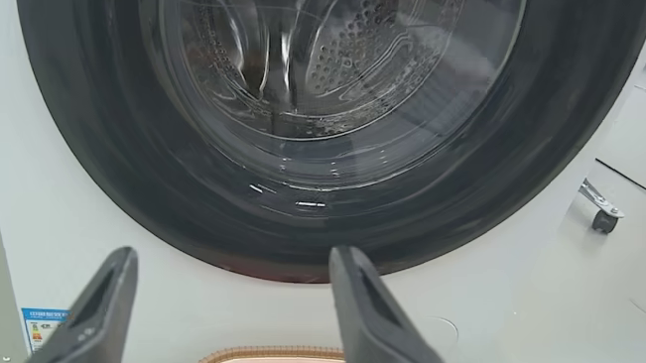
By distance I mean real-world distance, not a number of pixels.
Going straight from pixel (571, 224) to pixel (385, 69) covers 40.5 in.
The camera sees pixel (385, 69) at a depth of 19.0 in.
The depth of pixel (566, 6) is 17.0 in.
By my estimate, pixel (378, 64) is 18.9 in from the camera.
